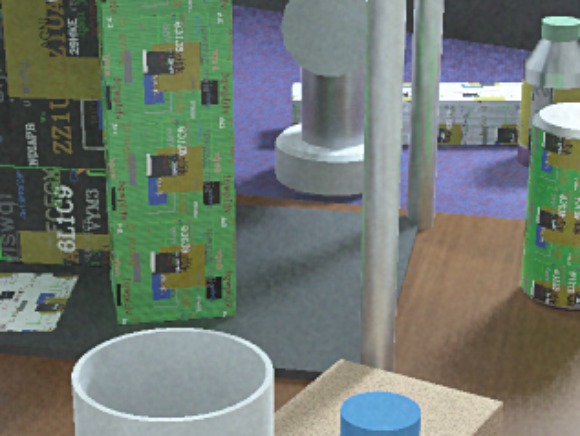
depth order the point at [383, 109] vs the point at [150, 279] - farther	The point at [150, 279]
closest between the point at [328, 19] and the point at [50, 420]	The point at [50, 420]
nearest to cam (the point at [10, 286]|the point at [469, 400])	The point at [469, 400]
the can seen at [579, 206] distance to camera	92 cm
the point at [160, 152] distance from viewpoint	88 cm
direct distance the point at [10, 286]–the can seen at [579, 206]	37 cm
